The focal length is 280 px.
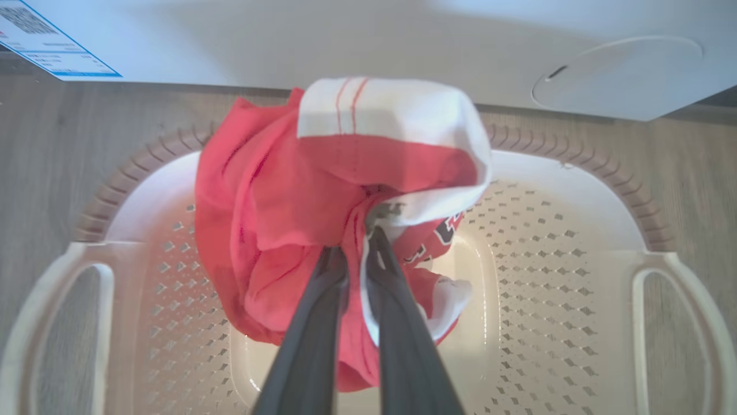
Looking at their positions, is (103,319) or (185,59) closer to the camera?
(103,319)

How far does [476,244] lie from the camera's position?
0.257 meters

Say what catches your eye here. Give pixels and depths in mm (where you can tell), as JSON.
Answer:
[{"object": "clothes", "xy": [288, 190]}, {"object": "basket", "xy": [553, 259], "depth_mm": 183}]

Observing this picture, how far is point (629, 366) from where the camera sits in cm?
14.2

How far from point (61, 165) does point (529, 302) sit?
1.606 ft

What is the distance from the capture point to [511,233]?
207 mm

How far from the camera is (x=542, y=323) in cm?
19.7

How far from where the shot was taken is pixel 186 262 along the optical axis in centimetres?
19.7

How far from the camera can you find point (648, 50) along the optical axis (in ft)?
0.532

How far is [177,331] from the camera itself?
197mm

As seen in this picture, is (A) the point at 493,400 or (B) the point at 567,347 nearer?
(B) the point at 567,347

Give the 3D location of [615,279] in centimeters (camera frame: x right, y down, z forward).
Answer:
(13.5, 4.4, 14.7)

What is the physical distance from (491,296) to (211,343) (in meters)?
0.246

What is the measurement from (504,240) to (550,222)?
50mm

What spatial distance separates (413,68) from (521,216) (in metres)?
0.129

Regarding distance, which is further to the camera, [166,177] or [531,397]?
[531,397]

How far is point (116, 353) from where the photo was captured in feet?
0.493

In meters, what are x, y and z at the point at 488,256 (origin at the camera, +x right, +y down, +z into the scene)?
(0.109, 0.052, 0.251)
